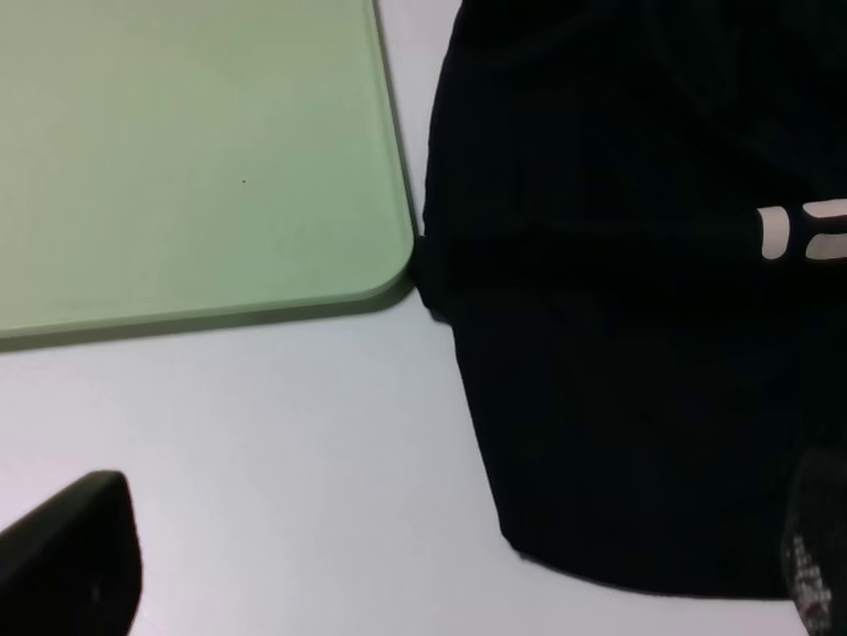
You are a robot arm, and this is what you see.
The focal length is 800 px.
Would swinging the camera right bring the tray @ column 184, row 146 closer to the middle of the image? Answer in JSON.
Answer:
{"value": "no"}
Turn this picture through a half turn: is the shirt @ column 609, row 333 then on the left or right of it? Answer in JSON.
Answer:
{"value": "left"}
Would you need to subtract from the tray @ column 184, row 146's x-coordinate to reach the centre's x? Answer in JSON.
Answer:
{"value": "no"}
